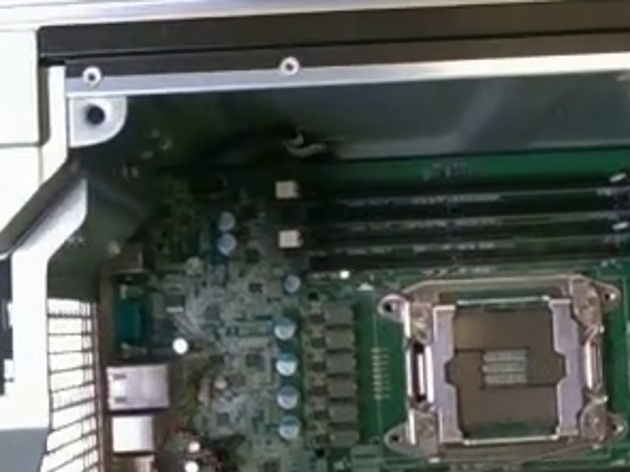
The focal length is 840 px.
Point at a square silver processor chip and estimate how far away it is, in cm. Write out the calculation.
Location: (502, 351)
Opposite edges: (407, 373), (604, 364)
Size in pixels = √((604 − 407)² + (373 − 364)²) = 197 px
Physical size ≈ 8.3 cm
Distance from the camera = focal length × physical size / size in pixels = 840 × 8.3 / 197 = 35.4 cm
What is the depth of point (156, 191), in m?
0.364
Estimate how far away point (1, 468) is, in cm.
21.5
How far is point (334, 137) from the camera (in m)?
0.334
